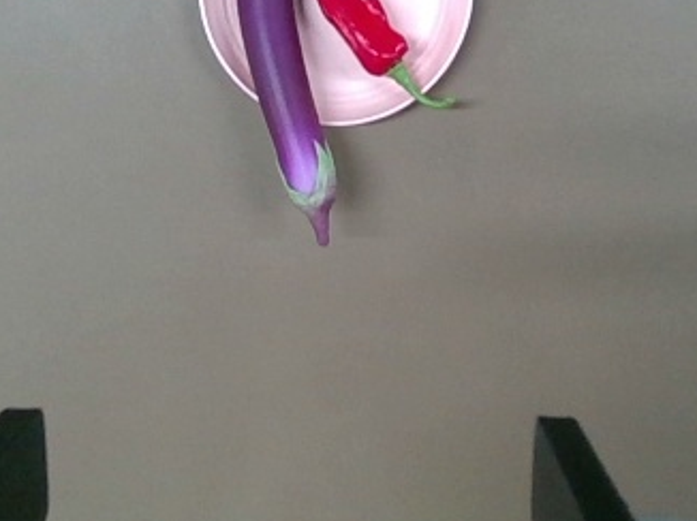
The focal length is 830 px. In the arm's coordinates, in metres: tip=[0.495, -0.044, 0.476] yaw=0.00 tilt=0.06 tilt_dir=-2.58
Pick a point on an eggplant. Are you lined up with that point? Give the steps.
Eggplant: pixel (266, 9)
Spot straight below the gripper: (362, 157)
Error right in the image: about -0.063 m
Error up in the image: about 0.111 m
Image right, in the arm's axes = (cos(yaw), sin(yaw)) = (cos(0.00), sin(0.00)) = (1.000, 0.000)
Image up, in the arm's axes = (-sin(yaw), cos(yaw)) = (0.000, 1.000)
Move = error right * image right + error up * image up = -0.063 * (1.000, 0.000) + 0.111 * (0.000, 1.000) = (-0.063, 0.111) m
Target = tip + move = (0.495, -0.044) + (-0.063, 0.111) = (0.432, 0.067) m
Distance to move = sqrt((-0.063)^2 + 0.111^2) = 0.128 m
Lined up (within 0.02 m)? 0.128 >= 0.02, so no
